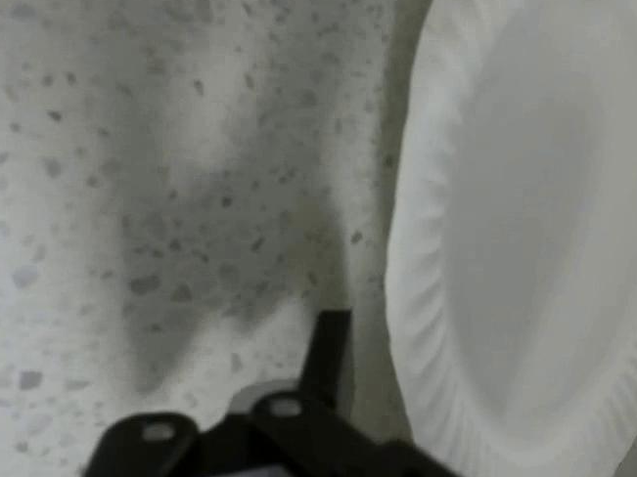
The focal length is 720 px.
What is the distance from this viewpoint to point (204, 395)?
145 millimetres

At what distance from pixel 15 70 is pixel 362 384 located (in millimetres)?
107

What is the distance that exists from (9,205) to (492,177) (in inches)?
5.01

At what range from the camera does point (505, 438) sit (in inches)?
8.74

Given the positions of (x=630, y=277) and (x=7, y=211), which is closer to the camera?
(x=7, y=211)

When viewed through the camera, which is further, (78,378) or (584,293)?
(584,293)

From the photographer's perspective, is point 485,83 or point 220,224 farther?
point 485,83

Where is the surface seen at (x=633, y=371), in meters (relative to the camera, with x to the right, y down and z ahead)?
(0.130, 0.055, 0.282)

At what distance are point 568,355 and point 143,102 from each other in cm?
18.6

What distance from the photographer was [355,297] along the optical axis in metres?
0.172

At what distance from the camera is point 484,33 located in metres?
0.175

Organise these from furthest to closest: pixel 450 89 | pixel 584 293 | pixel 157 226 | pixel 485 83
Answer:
pixel 584 293, pixel 485 83, pixel 450 89, pixel 157 226

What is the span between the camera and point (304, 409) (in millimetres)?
116

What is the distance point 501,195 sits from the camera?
0.665 feet

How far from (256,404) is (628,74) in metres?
0.199

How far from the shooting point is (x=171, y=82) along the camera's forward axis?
12.8 cm

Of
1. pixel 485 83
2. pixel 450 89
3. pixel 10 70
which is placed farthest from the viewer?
pixel 485 83

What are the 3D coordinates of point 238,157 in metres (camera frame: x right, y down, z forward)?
(-0.015, -0.015, 0.141)

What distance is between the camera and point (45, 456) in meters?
0.125

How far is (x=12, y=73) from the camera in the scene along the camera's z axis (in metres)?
0.111

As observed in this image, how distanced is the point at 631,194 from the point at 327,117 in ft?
0.546

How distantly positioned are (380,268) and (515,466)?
0.096 metres

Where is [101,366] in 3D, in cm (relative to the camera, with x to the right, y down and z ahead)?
(-3.7, 2.2, 12.8)
